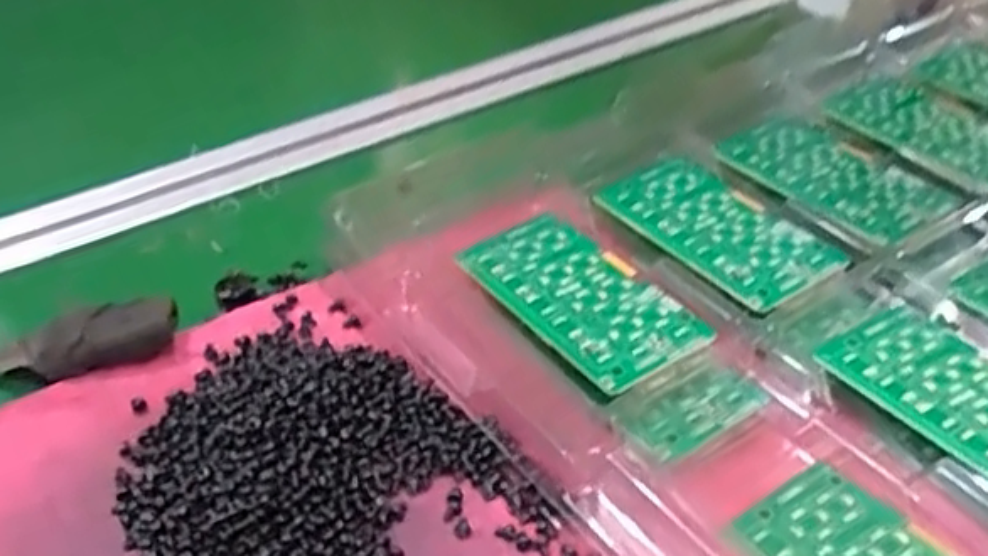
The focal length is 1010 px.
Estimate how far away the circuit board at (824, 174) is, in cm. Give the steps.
Opposite edges: (716, 148), (961, 202)
Actual span: about 10.6 cm
Span in pixels = sqrt((961 - 716)^2 + (202 - 148)^2) = 251 px
Depth = focal length * actual span / span in pixels = 1010 * 10.6 / 251 = 42.7 cm
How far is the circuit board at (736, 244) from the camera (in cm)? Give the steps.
Opposite edges: (593, 195), (848, 264)
Actual span: about 10.3 cm
Span in pixels = sqrt((848 - 593)^2 + (264 - 195)^2) = 264 px
Depth = focal length * actual span / span in pixels = 1010 * 10.3 / 264 = 39.4 cm
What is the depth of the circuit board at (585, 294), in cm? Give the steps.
Opposite edges: (457, 255), (715, 335)
Actual span: about 9.7 cm
Span in pixels = sqrt((715 - 457)^2 + (335 - 255)^2) = 270 px
Depth = focal length * actual span / span in pixels = 1010 * 9.7 / 270 = 36.3 cm
